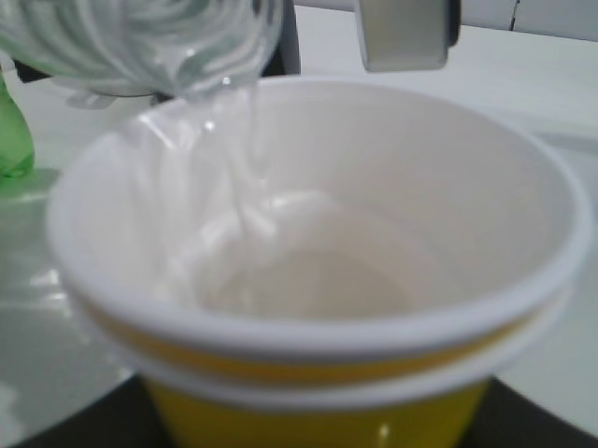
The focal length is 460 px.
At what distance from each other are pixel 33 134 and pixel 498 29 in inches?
20.54

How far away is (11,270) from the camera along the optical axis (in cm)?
20.3

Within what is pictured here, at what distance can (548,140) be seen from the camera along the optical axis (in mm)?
311

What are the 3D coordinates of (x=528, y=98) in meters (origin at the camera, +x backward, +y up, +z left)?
(-0.370, 0.088, -0.183)

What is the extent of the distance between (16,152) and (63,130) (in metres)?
0.07

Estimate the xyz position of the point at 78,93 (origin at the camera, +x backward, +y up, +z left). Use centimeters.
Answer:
(-36.2, 9.0, 17.2)

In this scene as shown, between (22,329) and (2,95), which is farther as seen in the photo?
(2,95)

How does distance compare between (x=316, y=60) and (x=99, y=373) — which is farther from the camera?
(x=316, y=60)

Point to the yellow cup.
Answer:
(309, 280)

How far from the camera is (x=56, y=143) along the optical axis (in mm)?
297

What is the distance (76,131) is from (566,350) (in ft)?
0.99

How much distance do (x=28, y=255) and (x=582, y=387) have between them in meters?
0.23

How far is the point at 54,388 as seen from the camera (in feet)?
0.51

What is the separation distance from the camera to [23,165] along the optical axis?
10.15 inches

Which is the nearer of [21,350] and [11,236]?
[21,350]

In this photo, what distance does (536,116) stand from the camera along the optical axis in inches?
13.48

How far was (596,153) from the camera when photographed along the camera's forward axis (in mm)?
297

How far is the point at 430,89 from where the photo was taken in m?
0.39
